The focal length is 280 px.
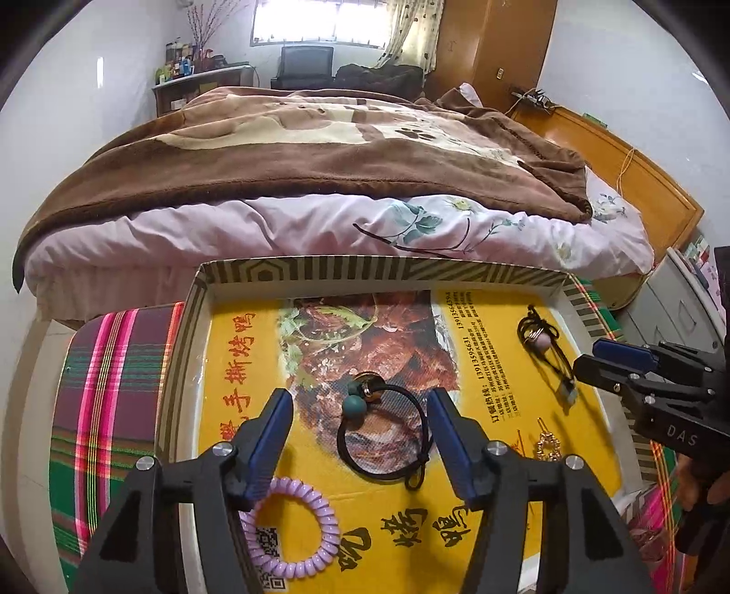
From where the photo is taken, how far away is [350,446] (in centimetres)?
14.0

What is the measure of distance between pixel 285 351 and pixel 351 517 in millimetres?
106

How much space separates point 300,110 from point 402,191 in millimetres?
510

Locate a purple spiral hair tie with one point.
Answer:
(319, 555)

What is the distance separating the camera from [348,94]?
1181 millimetres

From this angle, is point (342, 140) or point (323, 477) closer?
point (323, 477)

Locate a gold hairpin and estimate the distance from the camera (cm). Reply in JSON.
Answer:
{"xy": [547, 446], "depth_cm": 14.5}

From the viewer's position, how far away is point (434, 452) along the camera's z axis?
14.2cm

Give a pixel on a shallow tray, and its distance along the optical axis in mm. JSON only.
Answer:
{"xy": [365, 271], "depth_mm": 197}

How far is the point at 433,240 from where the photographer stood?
15.74 inches

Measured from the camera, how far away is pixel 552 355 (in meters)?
0.199

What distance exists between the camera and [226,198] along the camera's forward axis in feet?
1.181

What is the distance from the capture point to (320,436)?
0.465 ft

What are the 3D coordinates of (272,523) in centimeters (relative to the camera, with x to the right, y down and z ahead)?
(-4.5, 10.1, 10.8)

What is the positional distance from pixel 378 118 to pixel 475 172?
482 mm

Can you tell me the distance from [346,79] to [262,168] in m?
1.873

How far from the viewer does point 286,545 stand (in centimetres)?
10.1

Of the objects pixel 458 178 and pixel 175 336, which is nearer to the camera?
pixel 175 336

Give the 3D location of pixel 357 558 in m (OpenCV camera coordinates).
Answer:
(-0.002, 0.118, 0.102)

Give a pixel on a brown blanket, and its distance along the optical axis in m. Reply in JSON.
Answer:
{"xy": [319, 151], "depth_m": 0.508}

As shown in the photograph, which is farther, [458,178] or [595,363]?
[458,178]
